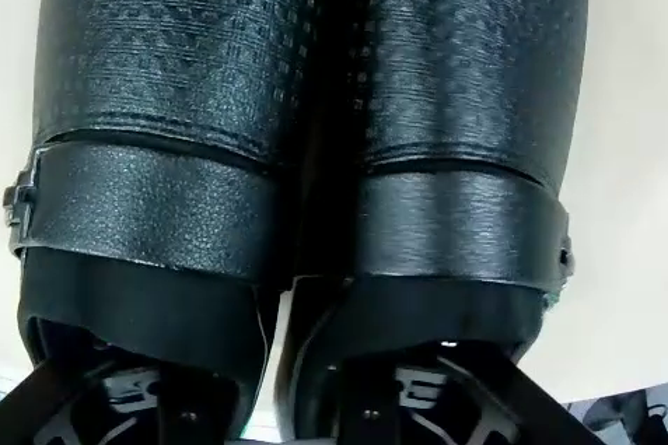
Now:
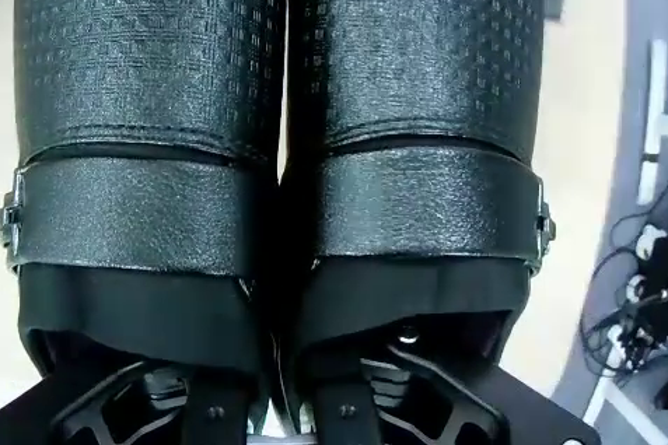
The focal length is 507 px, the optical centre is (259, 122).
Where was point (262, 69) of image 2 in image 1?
moved
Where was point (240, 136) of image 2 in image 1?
moved
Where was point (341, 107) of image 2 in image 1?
moved
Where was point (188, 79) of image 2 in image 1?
moved
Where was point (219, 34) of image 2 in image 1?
moved
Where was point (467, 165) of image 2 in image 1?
moved
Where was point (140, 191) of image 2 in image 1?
moved
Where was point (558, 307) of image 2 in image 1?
out of view
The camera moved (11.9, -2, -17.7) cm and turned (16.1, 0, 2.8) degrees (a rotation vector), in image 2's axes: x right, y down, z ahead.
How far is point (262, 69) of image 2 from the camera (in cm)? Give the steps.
Same point in image 1: it moved, so can't triangulate
Estimated depth ≈ 10.6 cm
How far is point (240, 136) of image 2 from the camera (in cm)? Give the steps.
Same point in image 1: it moved, so can't triangulate
Estimated depth ≈ 10.0 cm
